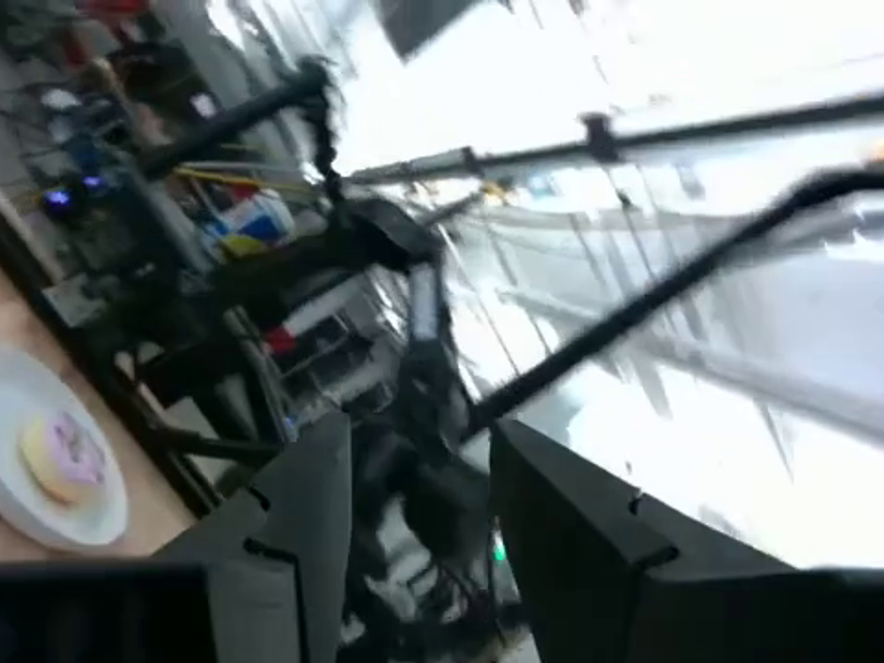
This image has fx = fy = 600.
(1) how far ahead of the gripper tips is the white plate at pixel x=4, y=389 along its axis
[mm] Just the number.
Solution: 271
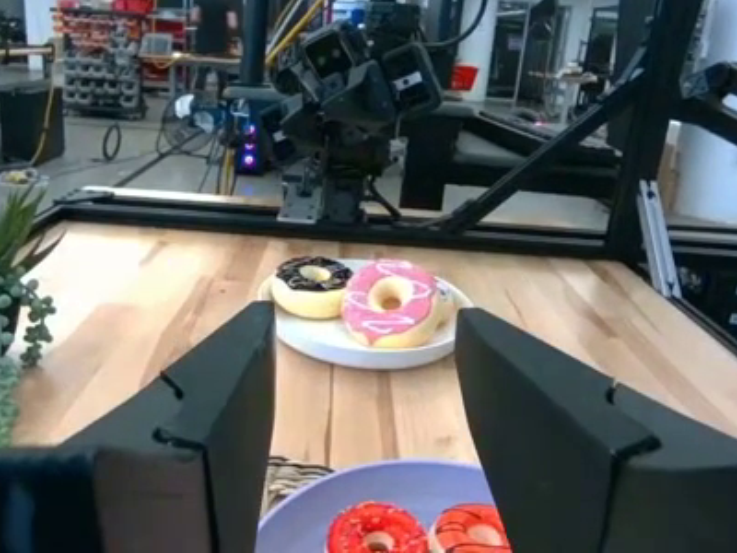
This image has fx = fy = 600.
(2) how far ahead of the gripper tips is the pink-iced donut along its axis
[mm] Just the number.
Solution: 364
